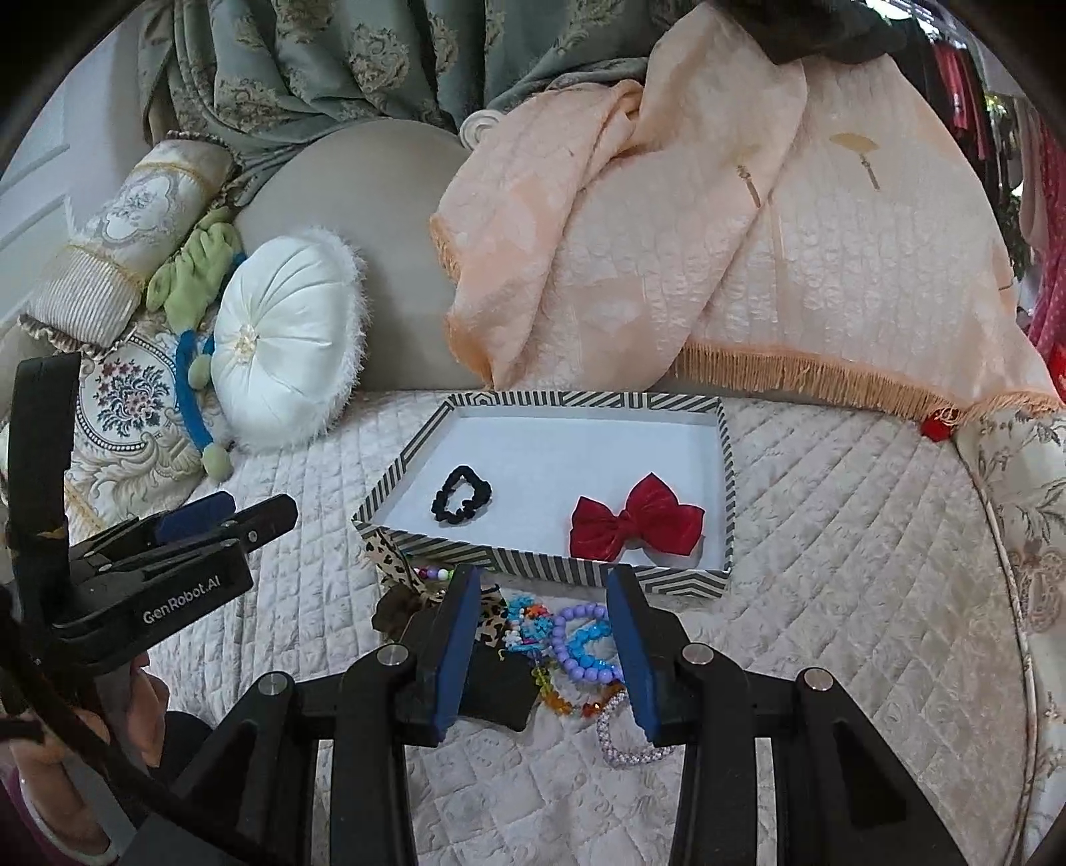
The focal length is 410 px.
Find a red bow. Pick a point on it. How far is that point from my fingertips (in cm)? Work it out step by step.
Where the fingertips would meet: pixel (539, 585), depth: about 12.9 cm
Red bow: pixel (671, 527), depth: about 30.4 cm
Ahead = object depth - fingertip depth = 30.4 - 12.9 = 17.5 cm
Right of the fingertips: about 10.3 cm
Down from the fingertips: about 0.7 cm
Distance = sqrt(ahead^2 + right^2 + down^2) = sqrt(17.5^2 + 10.3^2 + 0.7^2) = 20.3 cm
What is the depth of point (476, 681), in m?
0.233
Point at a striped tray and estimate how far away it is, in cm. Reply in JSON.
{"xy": [553, 458], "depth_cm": 43.3}
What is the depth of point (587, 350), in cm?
48.5
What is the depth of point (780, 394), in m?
0.433
